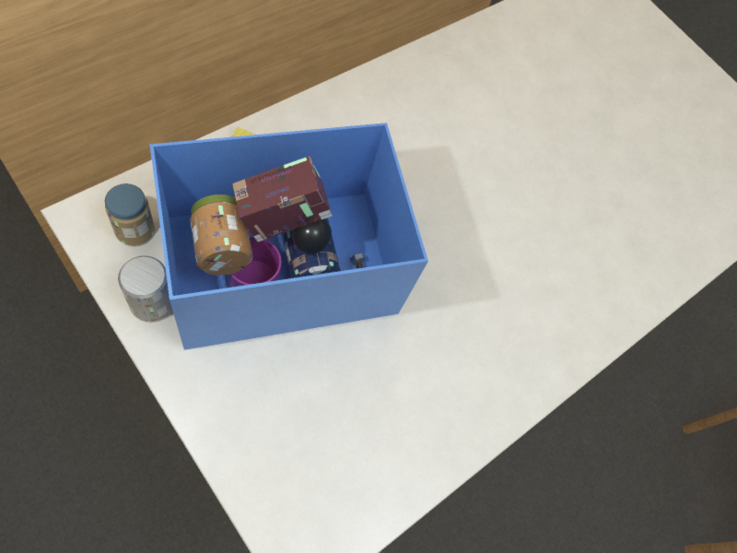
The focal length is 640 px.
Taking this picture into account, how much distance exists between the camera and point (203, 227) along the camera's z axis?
0.996 m

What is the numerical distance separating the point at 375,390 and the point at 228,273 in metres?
0.319

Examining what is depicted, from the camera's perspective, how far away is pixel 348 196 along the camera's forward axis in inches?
49.58

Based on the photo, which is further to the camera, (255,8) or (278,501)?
(255,8)

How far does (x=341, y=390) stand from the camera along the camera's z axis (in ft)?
3.604

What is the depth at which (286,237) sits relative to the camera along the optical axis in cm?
113.1

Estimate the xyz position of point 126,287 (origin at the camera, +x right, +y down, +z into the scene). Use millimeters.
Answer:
(-374, 16, 998)

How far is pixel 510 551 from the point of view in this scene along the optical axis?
1.907m

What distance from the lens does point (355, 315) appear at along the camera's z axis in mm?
1128

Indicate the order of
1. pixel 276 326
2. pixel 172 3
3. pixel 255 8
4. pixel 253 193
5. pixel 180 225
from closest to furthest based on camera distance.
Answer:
pixel 253 193 → pixel 276 326 → pixel 180 225 → pixel 172 3 → pixel 255 8

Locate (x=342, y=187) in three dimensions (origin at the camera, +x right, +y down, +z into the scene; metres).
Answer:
(-0.050, -0.169, 1.224)

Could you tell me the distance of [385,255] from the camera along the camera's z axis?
3.886 feet

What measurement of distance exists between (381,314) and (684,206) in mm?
732

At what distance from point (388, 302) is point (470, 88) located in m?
0.599

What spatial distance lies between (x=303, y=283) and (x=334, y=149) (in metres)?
0.280

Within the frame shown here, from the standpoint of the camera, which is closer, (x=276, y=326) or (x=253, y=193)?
(x=253, y=193)

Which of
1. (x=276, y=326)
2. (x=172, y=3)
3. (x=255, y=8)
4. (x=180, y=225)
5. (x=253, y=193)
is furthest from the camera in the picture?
(x=255, y=8)

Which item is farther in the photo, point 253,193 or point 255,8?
point 255,8

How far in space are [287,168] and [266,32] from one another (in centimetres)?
72.1

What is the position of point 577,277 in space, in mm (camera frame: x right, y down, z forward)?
(412, 3, 1272)

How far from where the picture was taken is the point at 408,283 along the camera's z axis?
41.15 inches

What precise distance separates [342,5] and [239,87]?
34.0 cm

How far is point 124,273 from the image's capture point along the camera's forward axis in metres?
1.006
